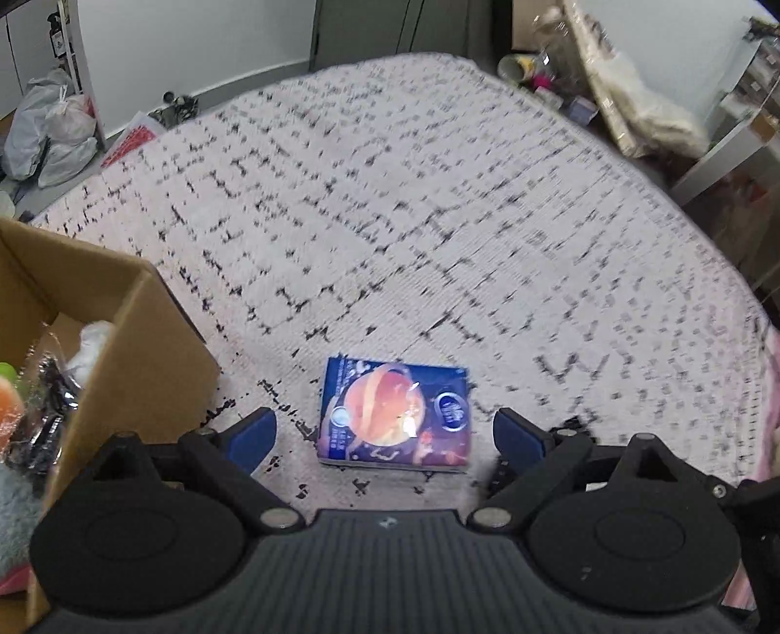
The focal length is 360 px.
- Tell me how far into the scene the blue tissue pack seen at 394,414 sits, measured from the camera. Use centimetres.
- Depth: 15.9 centimetres.
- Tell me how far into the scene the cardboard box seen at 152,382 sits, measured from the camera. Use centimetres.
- Depth: 10.5 centimetres.
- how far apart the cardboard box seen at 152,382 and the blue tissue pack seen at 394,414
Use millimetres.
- Close to 102 millimetres.
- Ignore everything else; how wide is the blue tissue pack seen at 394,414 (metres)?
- Best guess: 0.069 metres.
